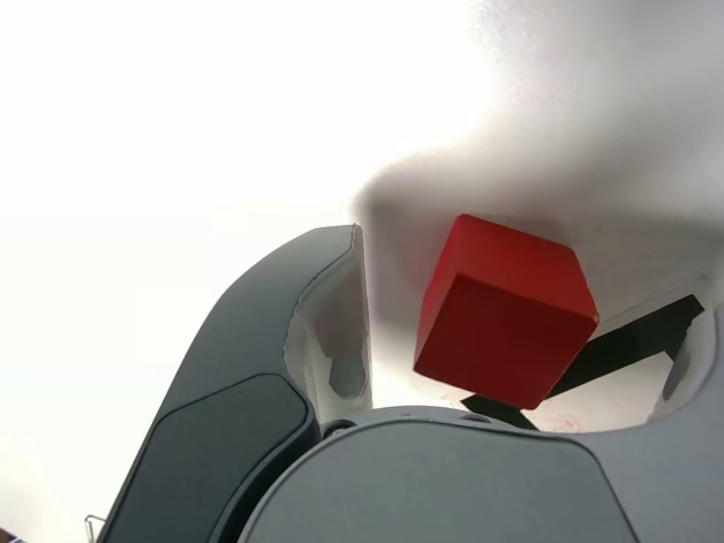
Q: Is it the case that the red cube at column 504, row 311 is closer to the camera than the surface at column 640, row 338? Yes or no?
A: yes
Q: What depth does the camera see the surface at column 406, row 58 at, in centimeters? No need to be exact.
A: 13 centimeters
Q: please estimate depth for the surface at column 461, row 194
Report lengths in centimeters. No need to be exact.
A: 15 centimeters
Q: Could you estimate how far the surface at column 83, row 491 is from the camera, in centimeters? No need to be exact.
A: 34 centimeters
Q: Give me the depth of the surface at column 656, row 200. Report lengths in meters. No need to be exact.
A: 0.14 meters
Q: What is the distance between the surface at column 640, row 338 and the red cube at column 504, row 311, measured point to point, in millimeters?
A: 77 millimeters
